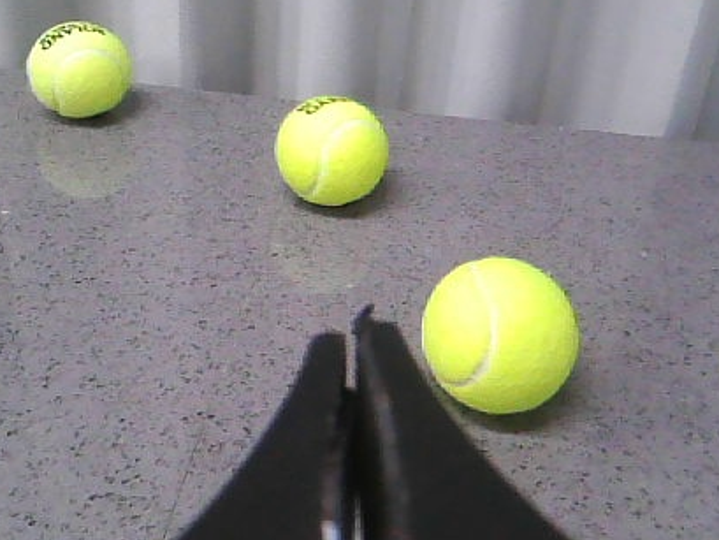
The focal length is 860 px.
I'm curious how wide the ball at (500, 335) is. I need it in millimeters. Best guess: 66 millimeters.
